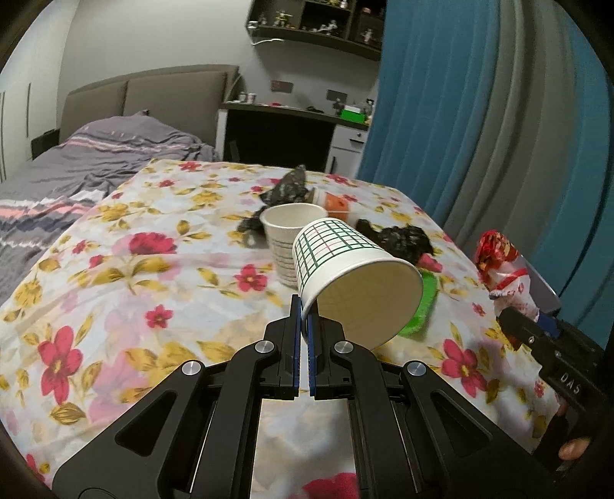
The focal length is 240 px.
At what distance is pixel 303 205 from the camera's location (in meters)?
0.27

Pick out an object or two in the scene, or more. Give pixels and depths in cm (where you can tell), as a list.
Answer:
- floral tablecloth [134,268]: 22.7 cm
- checked paper cup [345,276]

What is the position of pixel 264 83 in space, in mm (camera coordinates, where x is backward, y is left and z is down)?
(-1539, 322, -1300)

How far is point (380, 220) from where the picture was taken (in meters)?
0.48

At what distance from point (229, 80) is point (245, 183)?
142.4 centimetres

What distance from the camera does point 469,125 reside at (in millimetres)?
515

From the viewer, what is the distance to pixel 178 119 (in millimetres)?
1319

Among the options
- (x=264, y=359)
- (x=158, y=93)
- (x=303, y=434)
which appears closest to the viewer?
(x=264, y=359)

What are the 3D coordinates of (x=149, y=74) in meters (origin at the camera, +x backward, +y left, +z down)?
(-1.192, 1.268, -1.388)

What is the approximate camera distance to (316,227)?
0.509 ft

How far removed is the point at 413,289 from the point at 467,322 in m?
0.24

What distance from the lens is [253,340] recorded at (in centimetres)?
20.1

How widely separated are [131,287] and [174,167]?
0.46m

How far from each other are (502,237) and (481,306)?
8.52 inches

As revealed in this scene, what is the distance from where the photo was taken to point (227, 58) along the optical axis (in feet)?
4.43

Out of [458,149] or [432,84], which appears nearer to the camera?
[458,149]

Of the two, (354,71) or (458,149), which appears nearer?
(458,149)

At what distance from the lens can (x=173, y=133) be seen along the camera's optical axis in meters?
1.26
